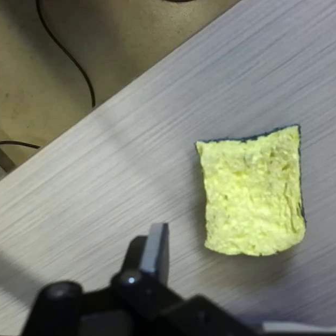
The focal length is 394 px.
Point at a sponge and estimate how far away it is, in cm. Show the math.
Pixel: (254, 193)
Edge pixels: (247, 138), (258, 256)
Size in the image = sqrt((258 - 247)**2 + (256 - 138)**2) = 119 px
Physical size ~ 6.3 cm
Depth = focal length * physical size / size in the image = 394 * 6.3 / 119 = 20.9 cm
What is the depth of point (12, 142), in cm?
118.7
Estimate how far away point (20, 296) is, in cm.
26.1
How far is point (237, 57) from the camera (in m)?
0.192
